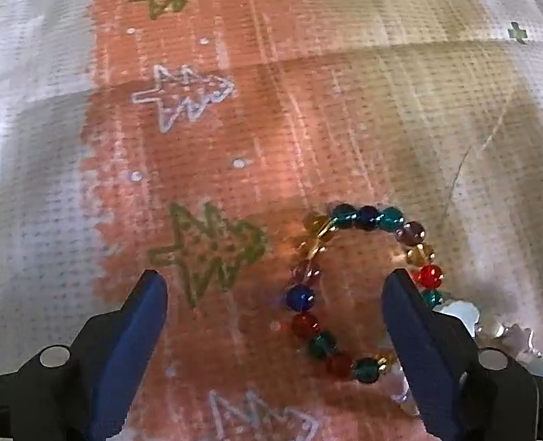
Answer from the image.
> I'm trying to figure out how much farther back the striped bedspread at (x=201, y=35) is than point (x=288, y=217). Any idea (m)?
From the viewpoint, the striped bedspread at (x=201, y=35) is farther than point (x=288, y=217) by approximately 0.025m.
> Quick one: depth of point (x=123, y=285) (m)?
The distance between the lens and point (x=123, y=285) is 0.137m.
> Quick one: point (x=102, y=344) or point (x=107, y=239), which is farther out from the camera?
Of point (x=107, y=239) and point (x=102, y=344), the one with the larger depth is point (x=107, y=239).
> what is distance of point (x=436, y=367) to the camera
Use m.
The distance from the camera to point (x=436, y=367) comes out to 0.080m.
